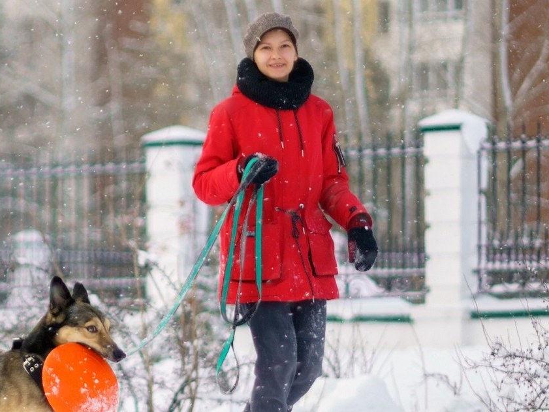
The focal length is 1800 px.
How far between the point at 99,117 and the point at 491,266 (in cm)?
3327

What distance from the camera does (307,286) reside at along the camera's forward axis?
7.76 meters

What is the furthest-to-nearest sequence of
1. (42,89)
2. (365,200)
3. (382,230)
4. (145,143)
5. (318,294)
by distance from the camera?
(42,89)
(382,230)
(365,200)
(145,143)
(318,294)

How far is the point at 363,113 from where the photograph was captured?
39771 millimetres

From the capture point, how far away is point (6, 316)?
41.6 feet

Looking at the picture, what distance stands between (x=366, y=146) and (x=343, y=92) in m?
20.9

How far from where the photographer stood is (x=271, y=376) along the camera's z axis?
305 inches

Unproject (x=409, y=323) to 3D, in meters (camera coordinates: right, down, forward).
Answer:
(1.33, 1.16, 17.80)

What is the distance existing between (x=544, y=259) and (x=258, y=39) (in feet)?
27.5

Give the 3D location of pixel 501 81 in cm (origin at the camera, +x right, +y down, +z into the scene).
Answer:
(519, -283, 4125)

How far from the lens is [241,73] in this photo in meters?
8.04

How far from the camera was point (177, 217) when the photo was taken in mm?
18093

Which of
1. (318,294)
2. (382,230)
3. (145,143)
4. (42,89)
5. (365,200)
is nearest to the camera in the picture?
(318,294)

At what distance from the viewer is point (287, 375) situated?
25.5ft

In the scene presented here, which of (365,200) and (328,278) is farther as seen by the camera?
(365,200)

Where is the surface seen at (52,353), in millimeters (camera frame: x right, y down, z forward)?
(-924, 615, 7478)

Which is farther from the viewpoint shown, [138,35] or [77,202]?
[138,35]

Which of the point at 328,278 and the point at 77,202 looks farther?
the point at 77,202

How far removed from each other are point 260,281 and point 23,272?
48.3 ft

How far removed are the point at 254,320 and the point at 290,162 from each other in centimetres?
71

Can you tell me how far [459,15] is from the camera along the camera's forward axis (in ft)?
153

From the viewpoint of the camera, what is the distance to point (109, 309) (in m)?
11.6

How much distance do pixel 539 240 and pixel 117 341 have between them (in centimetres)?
614
